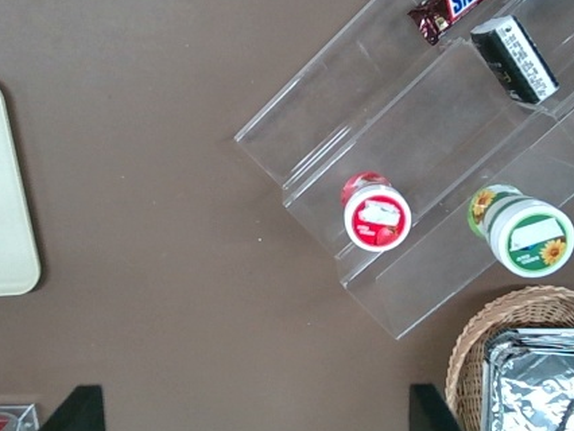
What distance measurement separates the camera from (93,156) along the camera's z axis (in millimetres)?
588

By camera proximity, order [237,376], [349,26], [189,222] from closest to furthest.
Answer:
[349,26]
[189,222]
[237,376]

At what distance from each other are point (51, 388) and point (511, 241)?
0.58 meters

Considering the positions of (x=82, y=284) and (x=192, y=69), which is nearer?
(x=192, y=69)

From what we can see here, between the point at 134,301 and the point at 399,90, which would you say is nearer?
the point at 399,90

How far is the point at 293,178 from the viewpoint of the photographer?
57.6 cm

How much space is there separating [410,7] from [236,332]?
16.11 inches

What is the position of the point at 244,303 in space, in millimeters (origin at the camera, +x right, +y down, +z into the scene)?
(-50, 104, 632)

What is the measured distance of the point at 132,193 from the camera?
0.60m

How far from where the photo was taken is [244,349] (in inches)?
25.52

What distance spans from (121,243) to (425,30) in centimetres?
39.6

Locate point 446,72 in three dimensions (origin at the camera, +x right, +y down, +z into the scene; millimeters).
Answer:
(165, -149, 548)

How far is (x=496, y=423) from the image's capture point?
59.1cm

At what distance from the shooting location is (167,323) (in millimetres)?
643

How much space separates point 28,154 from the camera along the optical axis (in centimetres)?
59.0

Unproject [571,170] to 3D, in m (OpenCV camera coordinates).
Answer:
(0.292, -0.046, 0.546)

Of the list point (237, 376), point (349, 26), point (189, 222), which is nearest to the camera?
point (349, 26)

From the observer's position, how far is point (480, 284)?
2.034 feet

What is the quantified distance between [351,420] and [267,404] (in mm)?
106

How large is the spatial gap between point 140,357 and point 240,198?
0.780ft

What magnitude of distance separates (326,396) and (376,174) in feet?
0.99

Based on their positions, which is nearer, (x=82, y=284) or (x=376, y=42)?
(x=376, y=42)

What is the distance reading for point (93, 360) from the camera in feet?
2.17
